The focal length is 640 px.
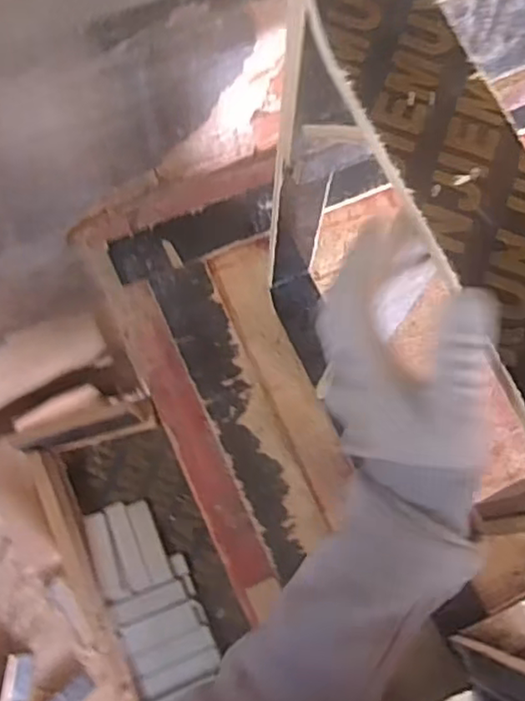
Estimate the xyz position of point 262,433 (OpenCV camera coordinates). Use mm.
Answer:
(0, 113, 871)

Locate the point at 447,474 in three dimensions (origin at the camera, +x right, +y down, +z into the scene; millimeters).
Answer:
(94, 63, 320)

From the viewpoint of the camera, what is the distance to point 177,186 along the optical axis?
3.235 feet

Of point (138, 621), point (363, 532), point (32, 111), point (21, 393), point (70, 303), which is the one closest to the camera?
point (363, 532)

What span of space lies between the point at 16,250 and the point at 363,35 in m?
0.647

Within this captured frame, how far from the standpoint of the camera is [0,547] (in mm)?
1412

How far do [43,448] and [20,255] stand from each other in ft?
0.905

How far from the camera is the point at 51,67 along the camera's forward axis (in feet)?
2.238

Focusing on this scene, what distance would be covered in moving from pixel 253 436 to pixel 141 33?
49.0 cm

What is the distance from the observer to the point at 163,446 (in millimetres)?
896

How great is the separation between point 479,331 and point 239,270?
64.9 centimetres

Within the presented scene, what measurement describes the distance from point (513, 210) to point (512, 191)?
0.040 ft

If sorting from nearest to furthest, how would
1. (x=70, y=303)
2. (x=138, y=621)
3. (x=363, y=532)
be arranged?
(x=363, y=532)
(x=138, y=621)
(x=70, y=303)

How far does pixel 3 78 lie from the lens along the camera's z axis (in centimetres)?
66.7

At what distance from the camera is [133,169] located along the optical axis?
0.906 m

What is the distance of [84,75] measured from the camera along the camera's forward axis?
710 mm

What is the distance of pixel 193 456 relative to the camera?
2.856ft

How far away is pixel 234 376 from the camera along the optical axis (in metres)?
0.893

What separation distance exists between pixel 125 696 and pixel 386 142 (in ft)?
2.356

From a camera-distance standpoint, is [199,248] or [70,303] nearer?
[199,248]

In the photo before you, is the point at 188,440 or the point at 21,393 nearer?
the point at 188,440

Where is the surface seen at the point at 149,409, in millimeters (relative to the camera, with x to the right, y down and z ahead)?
(-154, 81, 884)

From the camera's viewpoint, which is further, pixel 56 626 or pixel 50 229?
pixel 56 626
